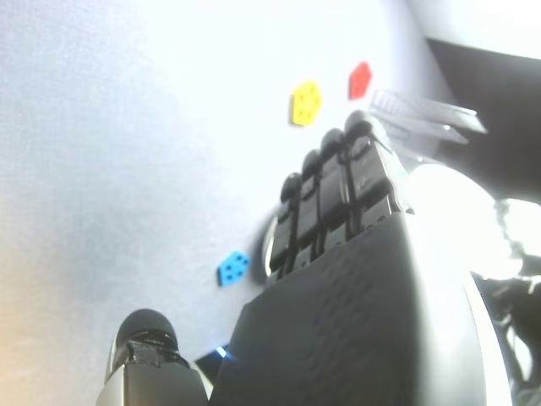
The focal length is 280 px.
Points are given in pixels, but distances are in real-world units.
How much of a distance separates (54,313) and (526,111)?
0.913 metres

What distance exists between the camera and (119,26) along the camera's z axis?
0.187 meters

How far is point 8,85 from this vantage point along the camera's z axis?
159 millimetres

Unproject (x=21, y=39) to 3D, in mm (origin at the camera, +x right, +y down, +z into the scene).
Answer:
(-156, -103, 155)

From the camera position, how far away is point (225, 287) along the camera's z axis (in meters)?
0.388

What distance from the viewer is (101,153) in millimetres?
210

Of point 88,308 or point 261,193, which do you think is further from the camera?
point 261,193

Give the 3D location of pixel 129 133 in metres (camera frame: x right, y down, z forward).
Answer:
(-0.126, -0.065, 0.219)

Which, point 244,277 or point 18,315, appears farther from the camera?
point 244,277

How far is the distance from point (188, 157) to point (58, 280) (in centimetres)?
14.8

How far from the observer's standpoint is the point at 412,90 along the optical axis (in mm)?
554

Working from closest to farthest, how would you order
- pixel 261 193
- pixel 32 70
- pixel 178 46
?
1. pixel 32 70
2. pixel 178 46
3. pixel 261 193

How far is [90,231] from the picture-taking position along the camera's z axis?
0.228m

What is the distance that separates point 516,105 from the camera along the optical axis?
2.085 ft

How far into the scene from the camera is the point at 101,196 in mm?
223

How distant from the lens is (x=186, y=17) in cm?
21.5

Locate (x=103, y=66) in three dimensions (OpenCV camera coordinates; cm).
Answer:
(-12.8, -10.3, 18.9)

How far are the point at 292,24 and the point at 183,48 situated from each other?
0.128 m

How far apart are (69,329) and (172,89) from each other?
233 mm

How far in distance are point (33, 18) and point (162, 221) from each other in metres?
0.169

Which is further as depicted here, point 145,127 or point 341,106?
point 341,106

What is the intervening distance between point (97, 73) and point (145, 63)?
0.034 meters

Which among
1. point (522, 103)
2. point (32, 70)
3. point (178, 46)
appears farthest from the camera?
point (522, 103)
